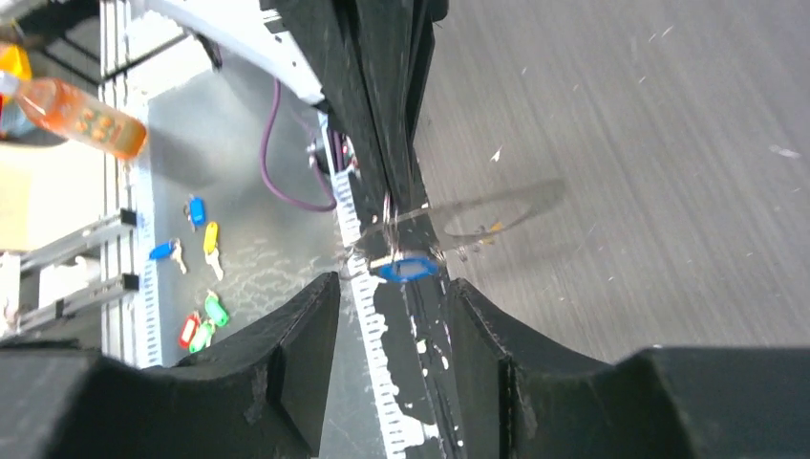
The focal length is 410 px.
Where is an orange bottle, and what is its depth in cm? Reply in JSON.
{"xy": [60, 107], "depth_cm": 60.7}
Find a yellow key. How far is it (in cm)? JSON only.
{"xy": [212, 229], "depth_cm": 64.1}
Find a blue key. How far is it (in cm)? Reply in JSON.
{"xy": [161, 252], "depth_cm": 66.3}
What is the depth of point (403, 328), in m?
0.513
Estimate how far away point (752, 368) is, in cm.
3.4
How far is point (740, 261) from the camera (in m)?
0.414
